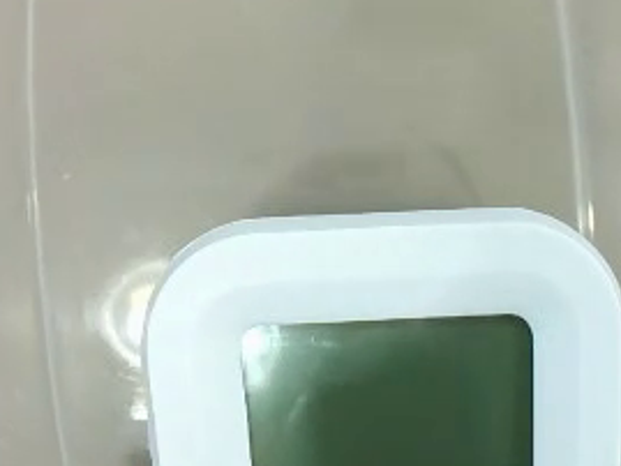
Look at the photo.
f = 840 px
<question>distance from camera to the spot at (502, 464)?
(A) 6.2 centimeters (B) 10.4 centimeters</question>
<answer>B</answer>
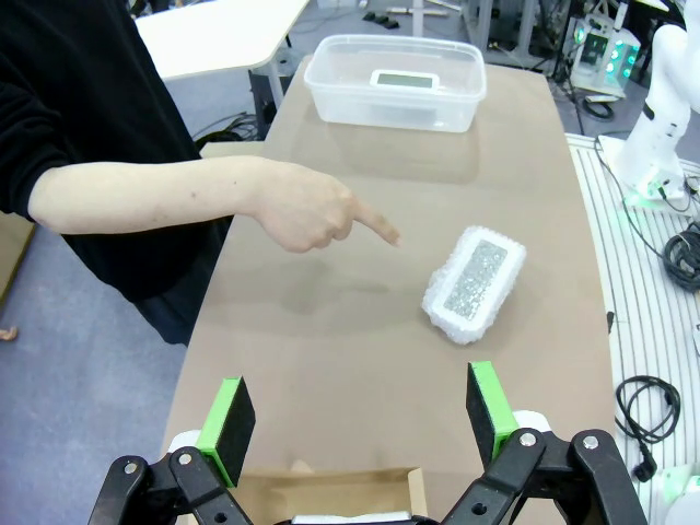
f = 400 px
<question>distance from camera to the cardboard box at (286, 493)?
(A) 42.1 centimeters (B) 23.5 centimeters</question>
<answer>A</answer>
